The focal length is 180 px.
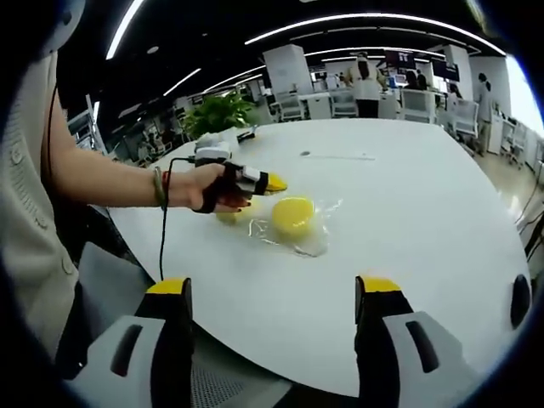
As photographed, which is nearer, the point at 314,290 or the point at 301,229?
the point at 314,290

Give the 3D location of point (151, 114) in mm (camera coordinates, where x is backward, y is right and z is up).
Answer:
(-4537, -4133, 2953)

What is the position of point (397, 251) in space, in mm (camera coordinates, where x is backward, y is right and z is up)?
(-231, 200, -81)

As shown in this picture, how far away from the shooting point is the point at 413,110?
63.62 inches

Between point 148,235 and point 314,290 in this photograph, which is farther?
point 148,235

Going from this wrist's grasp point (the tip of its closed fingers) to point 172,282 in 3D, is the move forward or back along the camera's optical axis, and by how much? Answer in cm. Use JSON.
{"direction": "back", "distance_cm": 3.9}

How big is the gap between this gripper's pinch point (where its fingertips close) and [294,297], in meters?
0.130

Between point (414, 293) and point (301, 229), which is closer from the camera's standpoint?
point (414, 293)

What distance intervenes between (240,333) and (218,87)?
21.546ft

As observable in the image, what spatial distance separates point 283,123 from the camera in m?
1.193

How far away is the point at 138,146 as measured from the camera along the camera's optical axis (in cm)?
448.3

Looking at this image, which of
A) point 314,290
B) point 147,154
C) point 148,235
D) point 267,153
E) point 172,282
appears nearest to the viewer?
point 172,282

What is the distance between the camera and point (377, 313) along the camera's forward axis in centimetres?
6.2

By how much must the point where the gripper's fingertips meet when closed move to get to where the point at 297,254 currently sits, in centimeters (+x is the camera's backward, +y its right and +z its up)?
(-16.3, 2.8, -3.4)

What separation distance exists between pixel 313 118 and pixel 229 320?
10.894ft

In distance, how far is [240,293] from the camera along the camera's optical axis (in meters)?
0.252

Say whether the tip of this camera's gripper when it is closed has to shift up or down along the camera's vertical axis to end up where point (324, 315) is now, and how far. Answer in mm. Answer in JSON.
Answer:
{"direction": "down", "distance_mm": 94}

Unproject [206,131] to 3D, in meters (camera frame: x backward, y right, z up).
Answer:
(-0.790, -0.325, 0.342)

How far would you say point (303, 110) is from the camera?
3015 mm

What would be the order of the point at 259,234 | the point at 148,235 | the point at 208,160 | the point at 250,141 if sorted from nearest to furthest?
the point at 208,160 → the point at 259,234 → the point at 148,235 → the point at 250,141

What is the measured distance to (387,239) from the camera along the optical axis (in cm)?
25.6

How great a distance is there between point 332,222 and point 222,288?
0.234 meters

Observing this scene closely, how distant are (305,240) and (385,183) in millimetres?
254

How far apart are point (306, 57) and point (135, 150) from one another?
6.681m

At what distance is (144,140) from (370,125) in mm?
6321

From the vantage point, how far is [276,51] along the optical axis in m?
4.222

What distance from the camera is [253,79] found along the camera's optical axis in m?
4.952
